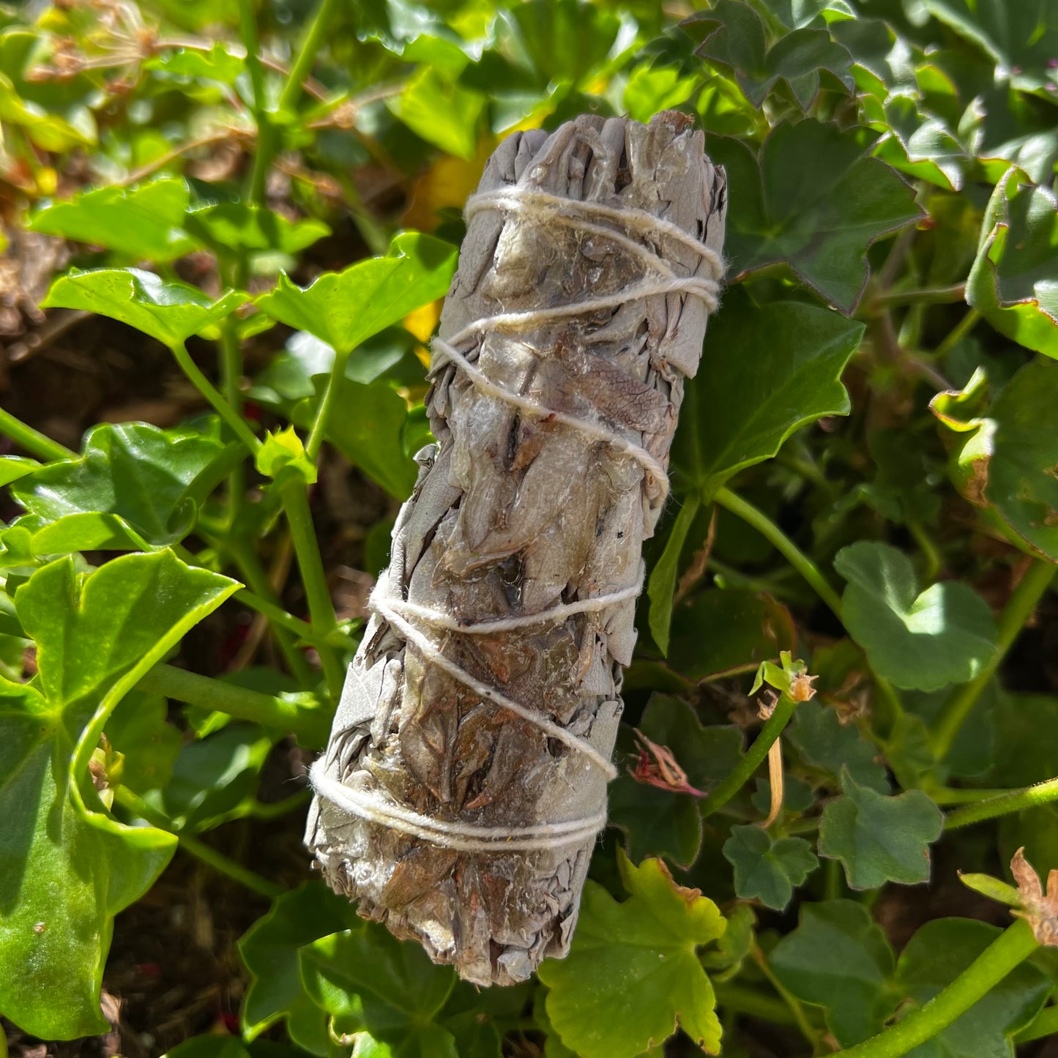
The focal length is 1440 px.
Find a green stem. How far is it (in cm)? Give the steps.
Pixel: (312, 577)
Endpoints: (291, 482), (337, 697)
Size in pixels = √((337 - 291)² + (697 - 482)²) = 220 px
Physical size ≈ 2.9 cm
Distance from the camera = focal length × physical size / size in pixels = 1440 × 2.9 / 220 = 19.0 cm
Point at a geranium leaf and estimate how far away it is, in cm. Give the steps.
Pixel: (124, 487)
Endpoints: (31, 513), (240, 454)
Size in pixels = √((240 - 31)² + (513 - 454)²) = 217 px
Physical size ≈ 2.9 cm
Distance from the camera = focal length × physical size / size in pixels = 1440 × 2.9 / 217 = 19.2 cm
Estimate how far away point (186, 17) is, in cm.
25.2
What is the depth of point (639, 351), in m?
0.169
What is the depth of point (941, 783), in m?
0.201
